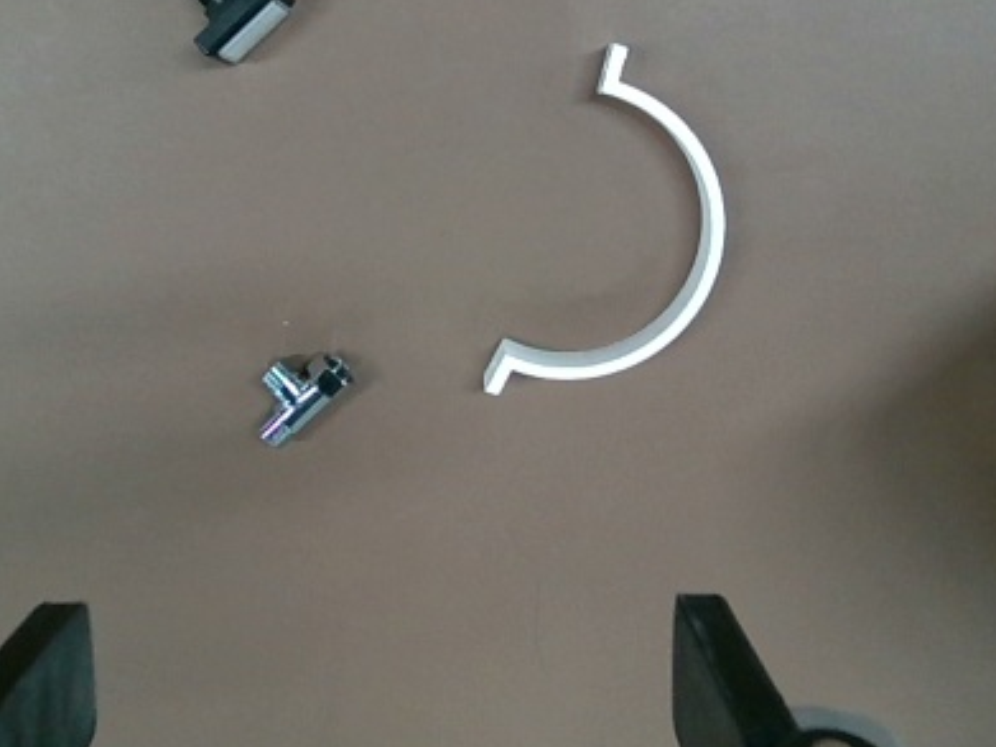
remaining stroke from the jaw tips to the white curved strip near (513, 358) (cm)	36.2
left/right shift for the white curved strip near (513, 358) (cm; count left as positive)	-4.3
